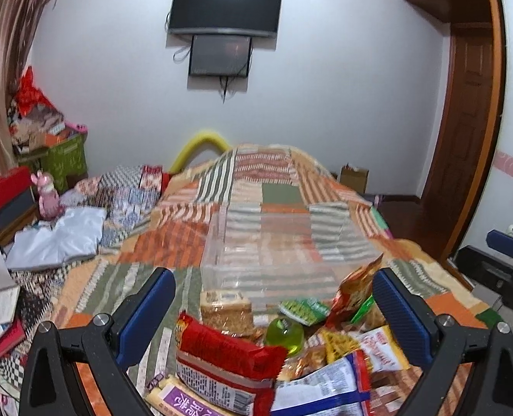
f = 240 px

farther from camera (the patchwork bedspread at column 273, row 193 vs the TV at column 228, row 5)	The TV
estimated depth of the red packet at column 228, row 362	163 millimetres
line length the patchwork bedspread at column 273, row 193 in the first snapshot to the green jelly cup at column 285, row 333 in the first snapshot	454 millimetres
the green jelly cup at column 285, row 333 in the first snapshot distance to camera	237 millimetres
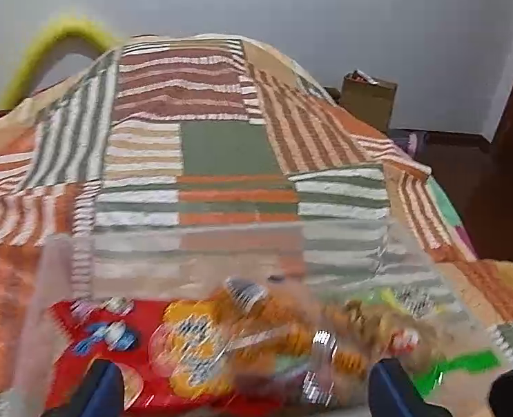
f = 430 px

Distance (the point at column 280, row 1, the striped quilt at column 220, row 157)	1243 millimetres
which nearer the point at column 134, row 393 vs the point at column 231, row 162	The point at column 134, row 393
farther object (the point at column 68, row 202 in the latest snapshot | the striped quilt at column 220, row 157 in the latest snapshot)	The striped quilt at column 220, row 157 in the latest snapshot
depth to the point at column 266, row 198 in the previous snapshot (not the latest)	631 millimetres
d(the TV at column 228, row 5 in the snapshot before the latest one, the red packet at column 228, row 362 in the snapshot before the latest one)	1745 millimetres
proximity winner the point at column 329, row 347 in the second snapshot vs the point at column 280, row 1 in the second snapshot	The point at column 329, row 347 in the second snapshot
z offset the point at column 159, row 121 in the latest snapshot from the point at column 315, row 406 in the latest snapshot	336 millimetres
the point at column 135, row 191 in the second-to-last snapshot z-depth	978 millimetres
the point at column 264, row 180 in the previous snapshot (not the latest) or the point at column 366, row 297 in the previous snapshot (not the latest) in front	The point at column 366, row 297 in the previous snapshot (not the latest)
